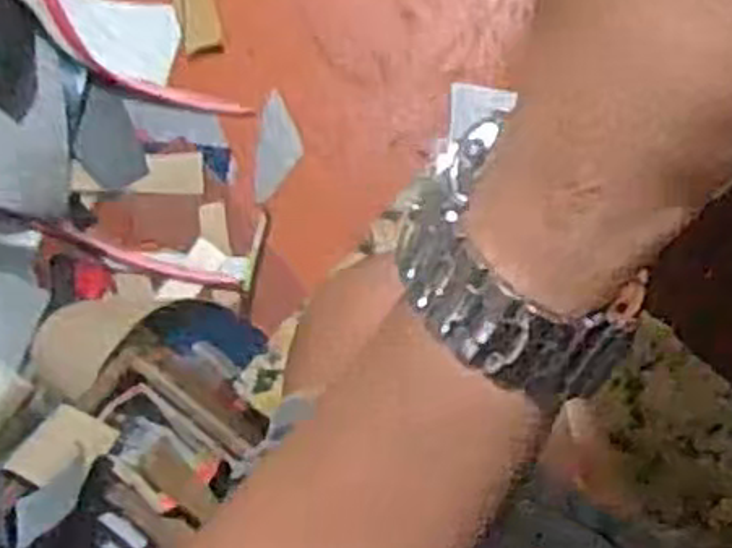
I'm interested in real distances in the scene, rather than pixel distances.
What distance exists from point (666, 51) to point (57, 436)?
50.7 centimetres

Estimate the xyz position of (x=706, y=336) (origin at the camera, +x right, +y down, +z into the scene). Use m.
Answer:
(0.199, 0.037, 0.617)

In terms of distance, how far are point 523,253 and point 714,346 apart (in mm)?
431

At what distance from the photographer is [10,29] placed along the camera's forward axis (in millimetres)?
685

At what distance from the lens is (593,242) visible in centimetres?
21.3

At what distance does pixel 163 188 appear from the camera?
0.71 m

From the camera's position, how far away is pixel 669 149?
0.20m

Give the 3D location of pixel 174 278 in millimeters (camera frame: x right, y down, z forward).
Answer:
(-117, 6, 700)

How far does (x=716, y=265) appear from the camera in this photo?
0.62 m

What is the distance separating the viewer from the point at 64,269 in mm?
703

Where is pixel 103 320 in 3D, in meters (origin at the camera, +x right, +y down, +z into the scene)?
(-0.160, 0.032, 0.693)

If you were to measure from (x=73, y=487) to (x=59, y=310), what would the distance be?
120mm

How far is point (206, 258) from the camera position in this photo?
2.307 ft

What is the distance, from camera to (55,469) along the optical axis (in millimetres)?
620

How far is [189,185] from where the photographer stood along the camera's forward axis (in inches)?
27.93

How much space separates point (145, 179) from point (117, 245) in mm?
45

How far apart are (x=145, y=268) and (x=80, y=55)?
0.13 metres
